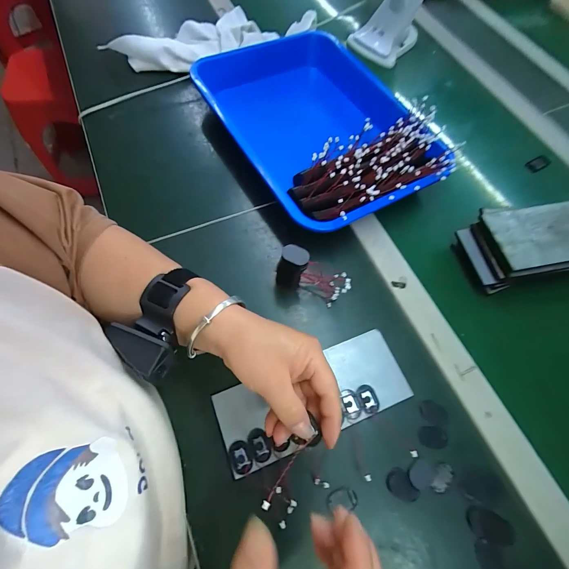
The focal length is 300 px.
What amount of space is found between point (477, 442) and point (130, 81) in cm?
76.5

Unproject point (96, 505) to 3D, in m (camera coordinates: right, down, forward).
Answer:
(-0.122, 0.143, 0.194)

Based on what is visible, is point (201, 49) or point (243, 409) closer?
point (243, 409)

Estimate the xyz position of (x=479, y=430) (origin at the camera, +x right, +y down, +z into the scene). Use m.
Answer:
(0.202, 0.151, 0.310)

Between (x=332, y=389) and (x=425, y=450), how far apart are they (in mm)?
154

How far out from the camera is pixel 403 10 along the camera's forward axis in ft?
1.74

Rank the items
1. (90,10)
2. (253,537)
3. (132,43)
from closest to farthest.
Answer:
1. (253,537)
2. (132,43)
3. (90,10)

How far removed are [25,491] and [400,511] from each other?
0.971 ft

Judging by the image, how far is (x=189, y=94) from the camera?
50.5 centimetres

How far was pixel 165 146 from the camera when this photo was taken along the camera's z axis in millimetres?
471

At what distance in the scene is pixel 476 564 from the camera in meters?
0.27

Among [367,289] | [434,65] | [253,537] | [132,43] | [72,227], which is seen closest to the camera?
[253,537]

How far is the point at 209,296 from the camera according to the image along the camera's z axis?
263 mm

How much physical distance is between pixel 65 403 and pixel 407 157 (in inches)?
16.30

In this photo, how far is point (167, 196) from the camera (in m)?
0.47

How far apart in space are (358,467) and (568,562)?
198mm

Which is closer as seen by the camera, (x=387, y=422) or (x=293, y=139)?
(x=387, y=422)

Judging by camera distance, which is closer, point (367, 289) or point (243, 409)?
point (243, 409)

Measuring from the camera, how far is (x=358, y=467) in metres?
0.29

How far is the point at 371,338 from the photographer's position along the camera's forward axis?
0.34 m

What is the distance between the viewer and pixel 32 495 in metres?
0.17

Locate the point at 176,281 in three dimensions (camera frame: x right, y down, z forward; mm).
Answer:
(-95, -2, 265)
